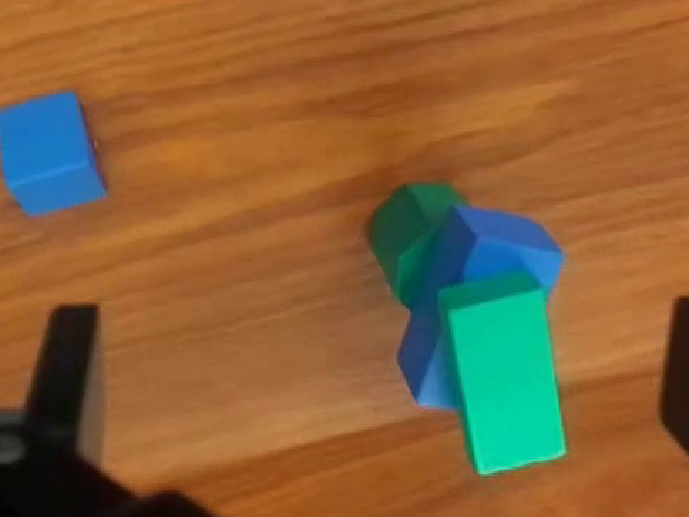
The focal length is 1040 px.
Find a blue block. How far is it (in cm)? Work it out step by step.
Location: (44, 147)
Opposite edges: (30, 99), (62, 209)
Apparent span = sqrt((62 - 30)**2 + (209 - 99)**2) = 115 px
Real span ~ 4.0 cm
Distance = focal length * real span / apparent span = 1040 * 4.0 / 115 = 36.2 cm
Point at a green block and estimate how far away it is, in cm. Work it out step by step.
Location: (493, 308)
Opposite edges: (457, 381), (552, 363)
Apparent span = sqrt((552 - 457)**2 + (381 - 363)**2) = 97 px
Real span ~ 2.9 cm
Distance = focal length * real span / apparent span = 1040 * 2.9 / 97 = 31.1 cm
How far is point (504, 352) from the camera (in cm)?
31.4
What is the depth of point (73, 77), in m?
0.36
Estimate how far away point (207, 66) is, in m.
0.37
